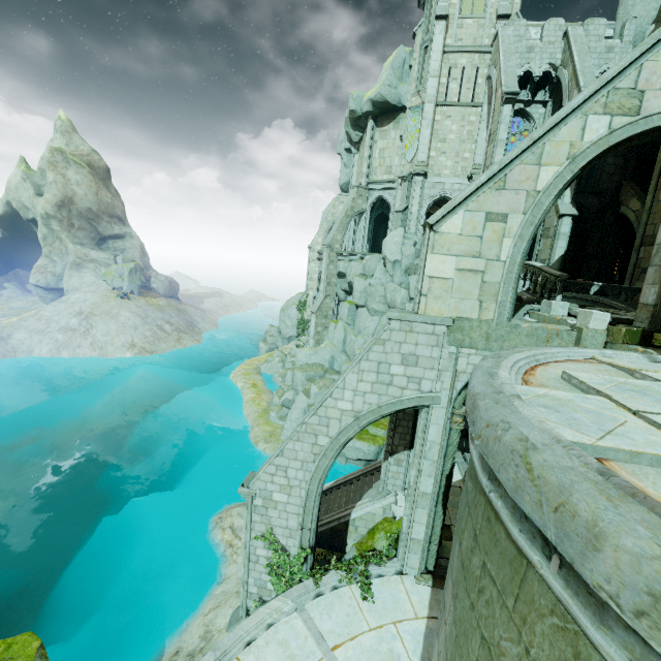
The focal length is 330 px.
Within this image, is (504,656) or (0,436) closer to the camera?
(504,656)

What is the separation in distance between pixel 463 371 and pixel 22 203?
7165cm

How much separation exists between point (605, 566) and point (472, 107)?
99.9ft

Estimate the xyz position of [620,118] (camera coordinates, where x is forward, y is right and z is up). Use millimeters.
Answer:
(7039, 6170, 4520)

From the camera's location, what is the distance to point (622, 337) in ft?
23.4

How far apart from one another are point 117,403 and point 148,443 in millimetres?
9774

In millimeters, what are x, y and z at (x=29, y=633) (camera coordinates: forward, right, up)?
(9234, -8412, -8470)

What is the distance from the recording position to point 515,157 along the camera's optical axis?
742 centimetres

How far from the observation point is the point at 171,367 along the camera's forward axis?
43719 millimetres

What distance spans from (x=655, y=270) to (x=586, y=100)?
13.7ft

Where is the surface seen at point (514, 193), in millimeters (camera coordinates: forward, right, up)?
(7613, 4247, 3152)

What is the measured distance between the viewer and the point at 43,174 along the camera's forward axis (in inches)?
2050

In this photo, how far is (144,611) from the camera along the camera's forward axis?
1348cm

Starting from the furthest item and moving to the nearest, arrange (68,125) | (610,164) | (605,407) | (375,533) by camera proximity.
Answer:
(68,125), (610,164), (375,533), (605,407)

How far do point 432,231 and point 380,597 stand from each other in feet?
32.3

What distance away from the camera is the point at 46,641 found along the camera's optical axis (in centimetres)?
1430

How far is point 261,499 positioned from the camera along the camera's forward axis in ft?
33.4

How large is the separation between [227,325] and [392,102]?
52124 millimetres

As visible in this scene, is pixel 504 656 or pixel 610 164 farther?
pixel 610 164

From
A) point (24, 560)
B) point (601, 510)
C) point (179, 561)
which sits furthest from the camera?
point (24, 560)

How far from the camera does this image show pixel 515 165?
7.48 meters

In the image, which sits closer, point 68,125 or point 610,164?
point 610,164

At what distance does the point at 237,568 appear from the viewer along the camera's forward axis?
572 inches
